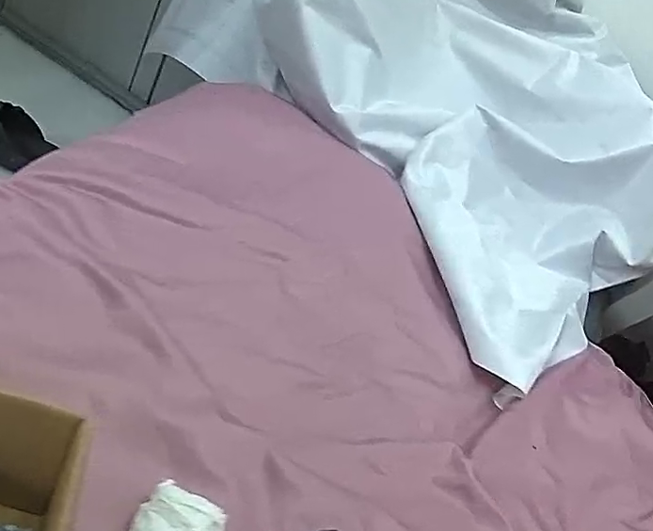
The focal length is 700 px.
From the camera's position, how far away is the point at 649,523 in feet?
1.678

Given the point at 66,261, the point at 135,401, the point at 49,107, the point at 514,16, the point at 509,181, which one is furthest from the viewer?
the point at 49,107

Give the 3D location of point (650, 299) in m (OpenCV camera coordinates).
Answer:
(0.392, 0.026, 0.779)

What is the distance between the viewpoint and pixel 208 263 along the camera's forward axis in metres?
0.488

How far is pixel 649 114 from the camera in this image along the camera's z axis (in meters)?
0.726

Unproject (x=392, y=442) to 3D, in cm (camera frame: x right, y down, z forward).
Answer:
(4.6, 11.3, 44.8)

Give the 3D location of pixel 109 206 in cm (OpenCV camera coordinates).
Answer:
(-15.2, -4.4, 48.4)

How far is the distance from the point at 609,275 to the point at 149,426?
0.575 metres

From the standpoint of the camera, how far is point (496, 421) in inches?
19.75

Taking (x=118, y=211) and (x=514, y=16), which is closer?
(x=118, y=211)

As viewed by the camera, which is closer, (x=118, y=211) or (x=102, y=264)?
(x=102, y=264)

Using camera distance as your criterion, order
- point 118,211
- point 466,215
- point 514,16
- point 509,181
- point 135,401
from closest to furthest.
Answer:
point 135,401 → point 118,211 → point 466,215 → point 509,181 → point 514,16

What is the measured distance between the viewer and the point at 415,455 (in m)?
0.448

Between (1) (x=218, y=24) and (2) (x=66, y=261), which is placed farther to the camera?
(1) (x=218, y=24)

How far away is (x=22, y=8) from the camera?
1.462 meters

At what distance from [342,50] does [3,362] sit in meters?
0.474

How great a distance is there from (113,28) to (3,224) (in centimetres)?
108.2

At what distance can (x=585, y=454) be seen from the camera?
537 mm

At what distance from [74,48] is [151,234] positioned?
1.145 metres

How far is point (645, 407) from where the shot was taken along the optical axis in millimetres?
613

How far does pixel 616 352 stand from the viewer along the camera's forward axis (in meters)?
1.083

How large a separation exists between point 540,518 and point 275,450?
0.695 feet

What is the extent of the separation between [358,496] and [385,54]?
0.484 metres
